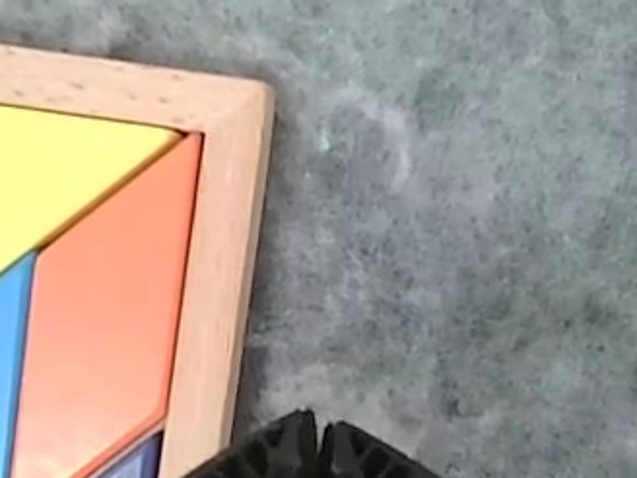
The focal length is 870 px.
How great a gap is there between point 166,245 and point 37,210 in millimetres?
22

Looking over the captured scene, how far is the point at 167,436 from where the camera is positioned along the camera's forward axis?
0.149 metres

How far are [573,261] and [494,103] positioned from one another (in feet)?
0.102

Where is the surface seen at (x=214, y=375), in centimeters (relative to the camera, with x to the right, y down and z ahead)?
(-1.8, 2.3, 14.9)

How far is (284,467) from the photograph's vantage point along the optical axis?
11.5 cm

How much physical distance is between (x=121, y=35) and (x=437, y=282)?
7.1 cm

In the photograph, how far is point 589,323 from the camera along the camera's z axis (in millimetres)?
151

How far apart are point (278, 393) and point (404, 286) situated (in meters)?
0.030

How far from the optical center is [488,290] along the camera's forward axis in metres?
0.153

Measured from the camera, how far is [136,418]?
0.491ft

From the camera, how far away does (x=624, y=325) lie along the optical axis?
15.1 centimetres

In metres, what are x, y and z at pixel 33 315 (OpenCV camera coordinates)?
(-0.048, 0.013, 0.152)

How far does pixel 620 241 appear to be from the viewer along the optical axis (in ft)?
0.496

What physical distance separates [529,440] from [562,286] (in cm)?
2.8

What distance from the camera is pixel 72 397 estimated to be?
15.1 centimetres

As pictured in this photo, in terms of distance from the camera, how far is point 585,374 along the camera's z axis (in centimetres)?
15.1

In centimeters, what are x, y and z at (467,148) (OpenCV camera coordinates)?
(2.6, -1.6, 15.4)

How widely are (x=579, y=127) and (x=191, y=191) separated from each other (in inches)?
2.68
